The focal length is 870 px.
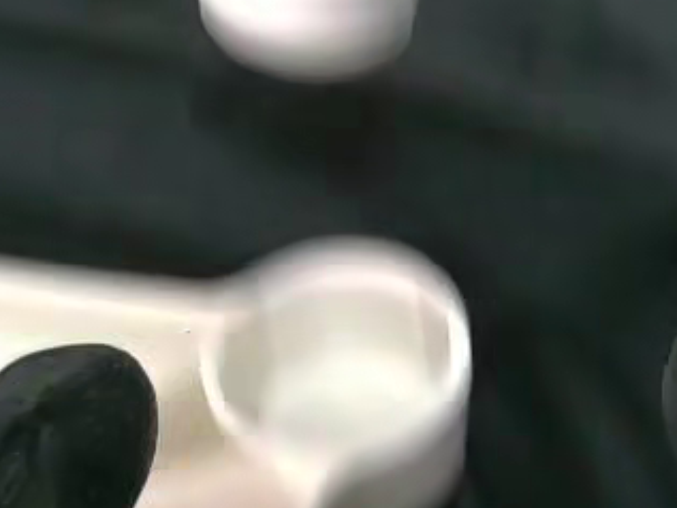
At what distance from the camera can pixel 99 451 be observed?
8.3 cm

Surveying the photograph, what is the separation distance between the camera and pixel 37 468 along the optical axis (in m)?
0.07

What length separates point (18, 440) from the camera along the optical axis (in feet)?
0.23

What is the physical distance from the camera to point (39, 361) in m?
0.09

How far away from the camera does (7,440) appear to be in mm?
69
